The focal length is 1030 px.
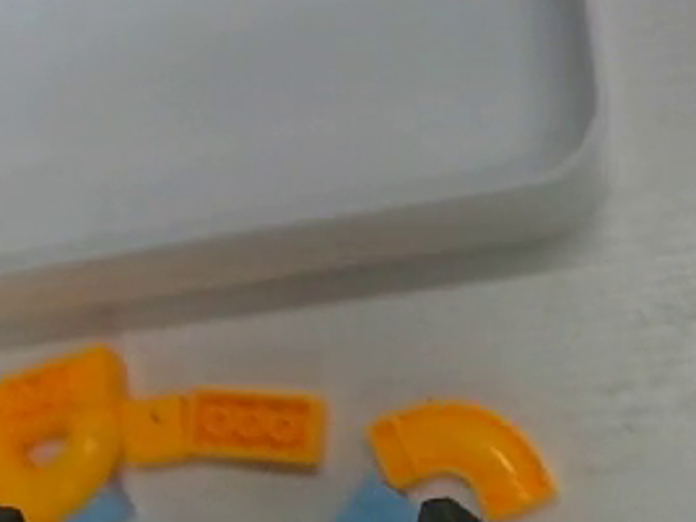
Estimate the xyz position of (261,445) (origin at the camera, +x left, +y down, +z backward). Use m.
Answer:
(0.021, 0.043, -0.238)

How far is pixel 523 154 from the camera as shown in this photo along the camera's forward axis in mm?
246

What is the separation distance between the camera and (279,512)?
24.1cm

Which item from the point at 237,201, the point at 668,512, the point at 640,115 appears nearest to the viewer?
the point at 668,512

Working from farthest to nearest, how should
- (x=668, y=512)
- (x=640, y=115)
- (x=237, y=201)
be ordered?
(x=237, y=201)
(x=640, y=115)
(x=668, y=512)

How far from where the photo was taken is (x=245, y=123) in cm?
26.8

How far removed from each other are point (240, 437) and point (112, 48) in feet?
0.381

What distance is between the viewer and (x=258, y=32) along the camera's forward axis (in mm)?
273

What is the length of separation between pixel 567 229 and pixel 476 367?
0.037 metres

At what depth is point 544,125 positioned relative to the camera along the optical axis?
9.68 inches

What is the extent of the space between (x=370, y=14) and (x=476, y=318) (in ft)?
0.269

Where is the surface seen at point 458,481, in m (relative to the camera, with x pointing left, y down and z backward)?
(-0.025, 0.050, -0.229)

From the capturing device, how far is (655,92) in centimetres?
24.3

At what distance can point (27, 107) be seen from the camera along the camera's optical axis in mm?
288

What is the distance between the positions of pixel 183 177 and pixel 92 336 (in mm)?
48

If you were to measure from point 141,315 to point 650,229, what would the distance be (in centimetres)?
12.5

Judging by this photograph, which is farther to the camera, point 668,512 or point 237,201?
point 237,201

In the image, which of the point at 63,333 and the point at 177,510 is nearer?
the point at 177,510

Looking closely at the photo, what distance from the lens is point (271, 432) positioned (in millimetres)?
235

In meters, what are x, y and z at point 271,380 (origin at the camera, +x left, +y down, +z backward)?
(0.019, 0.029, -0.250)

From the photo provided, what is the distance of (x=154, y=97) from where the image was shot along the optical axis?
0.910 feet

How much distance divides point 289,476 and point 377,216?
0.224 feet

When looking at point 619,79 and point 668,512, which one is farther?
point 619,79
